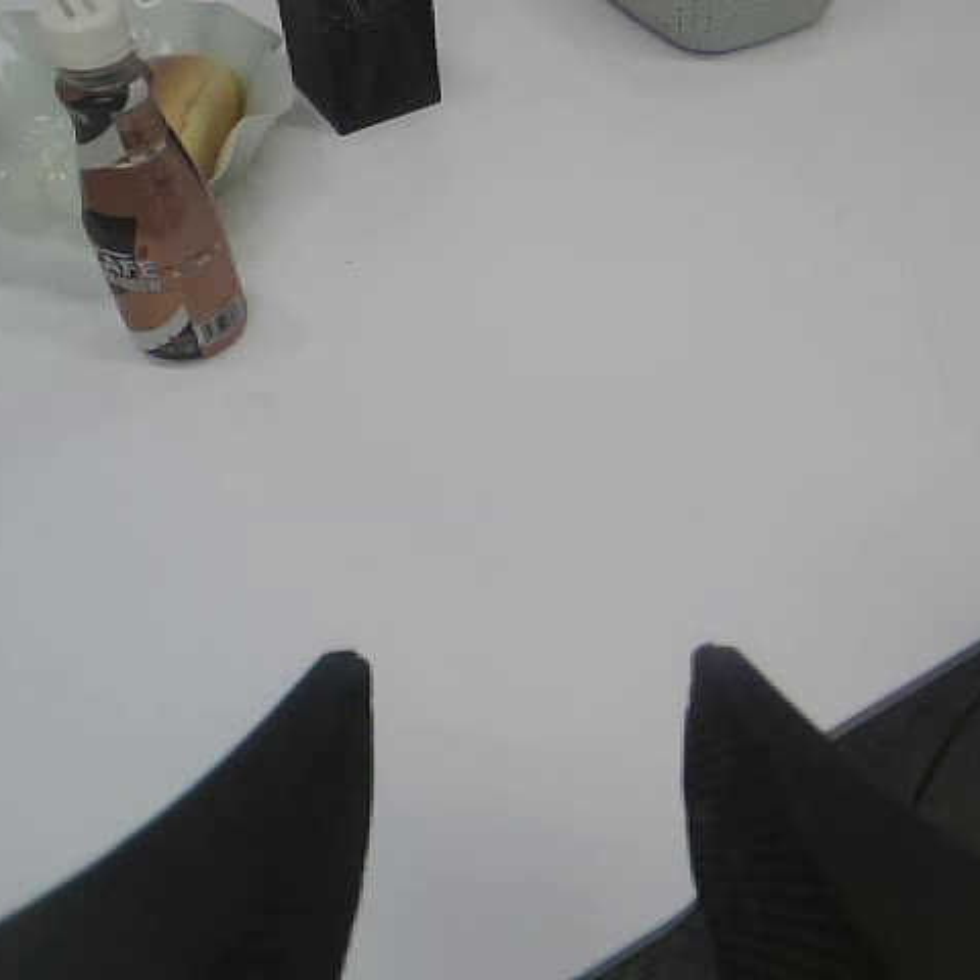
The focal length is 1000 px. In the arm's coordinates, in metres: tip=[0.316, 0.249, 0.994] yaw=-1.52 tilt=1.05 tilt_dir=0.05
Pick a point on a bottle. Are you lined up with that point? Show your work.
Bottle: at (152, 207)
Spot straight below the gripper: below the picture
Error right in the picture: about -0.156 m
Error up in the picture: about 0.300 m
Picture right, in the arm's axes = (cos(yaw), sin(yaw)) = (cos(-1.52), sin(-1.52)) = (0.051, -0.999)
Picture up, in the arm's axes = (-sin(yaw), cos(yaw)) = (0.999, 0.051)
Move = error right * picture right + error up * picture up = -0.156 * (0.051, -0.999) + 0.300 * (0.999, 0.051) = (0.292, 0.171) m
New position = tip + move = (0.316, 0.249) + (0.292, 0.171) = (0.608, 0.420) m
Distance to move = sqrt(0.292^2 + 0.171^2) = 0.338 m
Lined up (within 0.02 m)? 0.338 >= 0.02, so no
